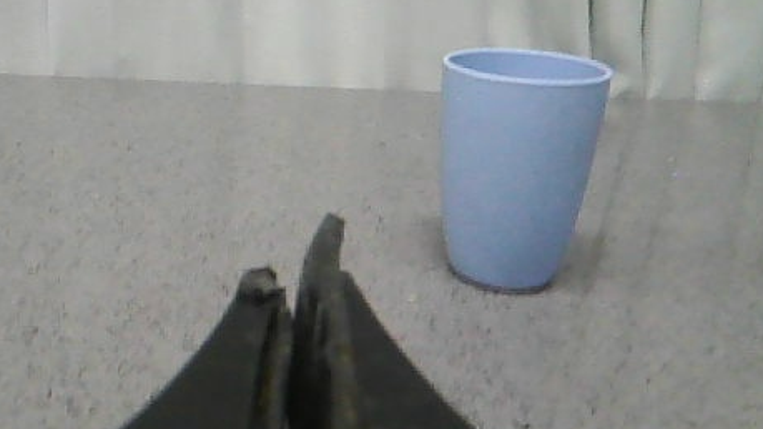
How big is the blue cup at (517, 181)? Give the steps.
Physical span ~ 12.3 cm
Edges: (508, 289), (529, 51)
Span in pixels = sqrt((529 - 508)**2 + (289 - 51)**2) = 239 px
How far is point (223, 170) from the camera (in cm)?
55.6
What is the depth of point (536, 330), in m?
0.36
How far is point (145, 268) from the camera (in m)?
0.41
